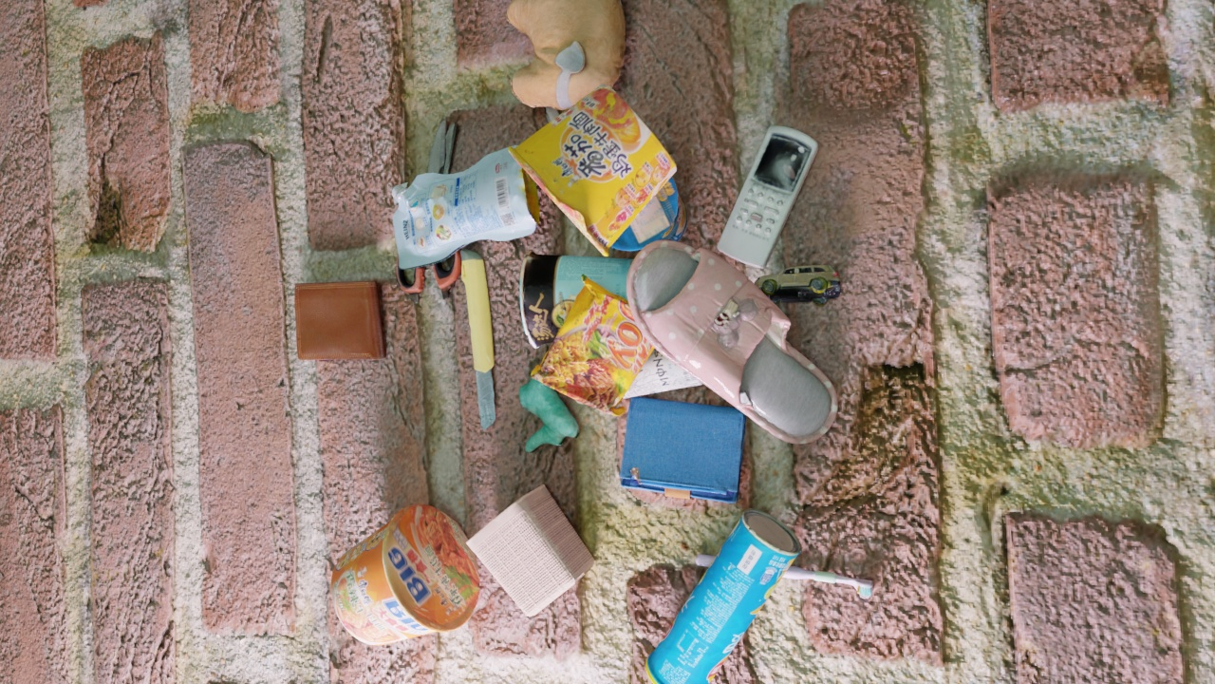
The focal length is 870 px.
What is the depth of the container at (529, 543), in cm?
99.2
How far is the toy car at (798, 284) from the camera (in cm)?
91.8
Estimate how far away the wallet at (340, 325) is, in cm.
110.8
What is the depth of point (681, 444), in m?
0.94
